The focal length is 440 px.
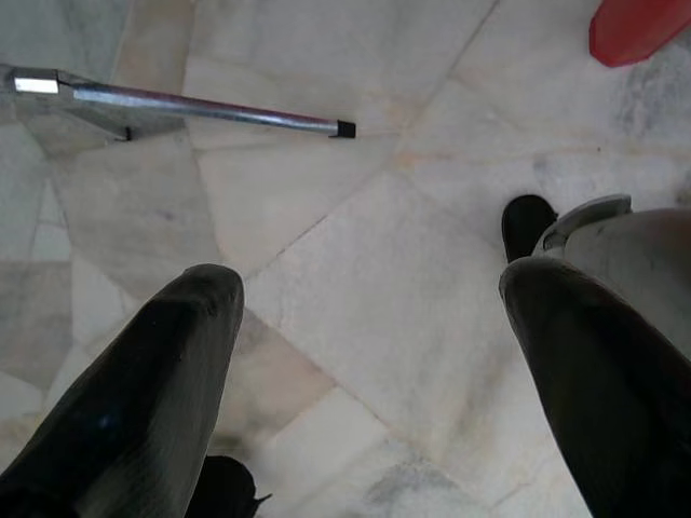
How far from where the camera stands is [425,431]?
67.5 cm

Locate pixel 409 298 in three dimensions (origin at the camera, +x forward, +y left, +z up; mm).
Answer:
(658, -90, -61)

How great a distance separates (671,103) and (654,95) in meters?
0.020

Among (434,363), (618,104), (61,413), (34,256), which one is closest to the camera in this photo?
(61,413)

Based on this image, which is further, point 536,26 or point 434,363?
point 434,363

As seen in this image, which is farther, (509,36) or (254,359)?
(254,359)

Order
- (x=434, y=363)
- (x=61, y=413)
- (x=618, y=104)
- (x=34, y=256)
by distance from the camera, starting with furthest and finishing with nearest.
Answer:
(x=34, y=256) > (x=434, y=363) > (x=618, y=104) > (x=61, y=413)

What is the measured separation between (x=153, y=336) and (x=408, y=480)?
2.369 feet

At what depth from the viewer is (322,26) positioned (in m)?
0.634

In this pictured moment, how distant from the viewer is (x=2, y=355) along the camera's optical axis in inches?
36.08

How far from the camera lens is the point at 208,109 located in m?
0.491

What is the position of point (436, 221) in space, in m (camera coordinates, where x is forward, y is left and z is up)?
(0.633, -0.125, 0.052)

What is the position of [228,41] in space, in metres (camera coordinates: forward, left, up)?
(0.675, 0.188, 0.335)

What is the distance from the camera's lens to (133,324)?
7.0 cm

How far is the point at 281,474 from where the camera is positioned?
755 mm

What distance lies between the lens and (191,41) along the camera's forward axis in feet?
2.269

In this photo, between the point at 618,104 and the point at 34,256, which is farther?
the point at 34,256

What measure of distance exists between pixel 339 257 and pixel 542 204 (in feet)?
0.976

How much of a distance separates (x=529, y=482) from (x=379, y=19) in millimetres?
704

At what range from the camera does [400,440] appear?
68.7cm

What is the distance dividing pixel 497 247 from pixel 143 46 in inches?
25.46

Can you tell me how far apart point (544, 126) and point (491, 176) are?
9.1 cm

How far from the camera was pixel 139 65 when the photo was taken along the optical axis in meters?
0.720
